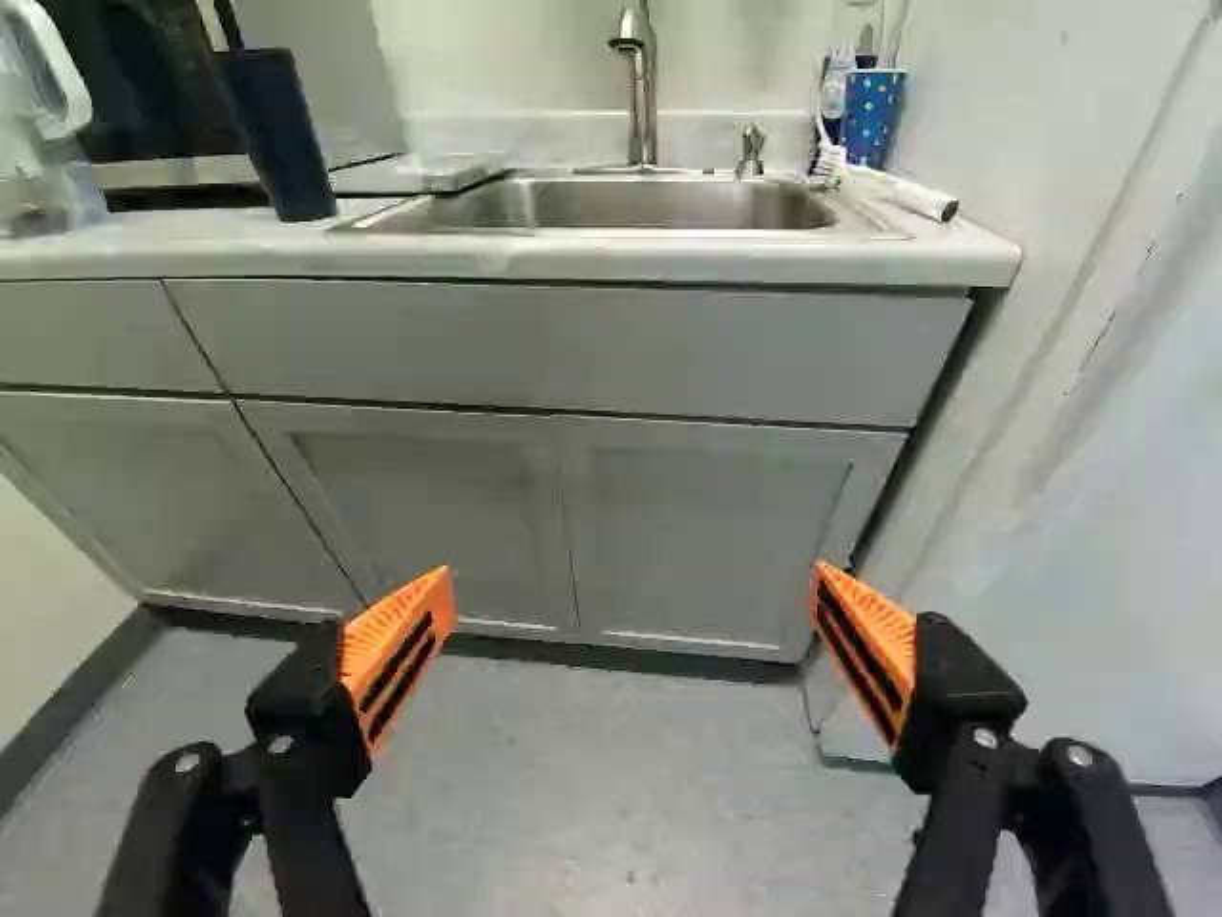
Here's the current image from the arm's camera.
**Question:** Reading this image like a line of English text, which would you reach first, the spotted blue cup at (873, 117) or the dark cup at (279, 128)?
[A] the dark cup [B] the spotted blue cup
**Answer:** [A] the dark cup

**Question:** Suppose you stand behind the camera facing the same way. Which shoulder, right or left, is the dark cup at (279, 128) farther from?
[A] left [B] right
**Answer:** [B] right

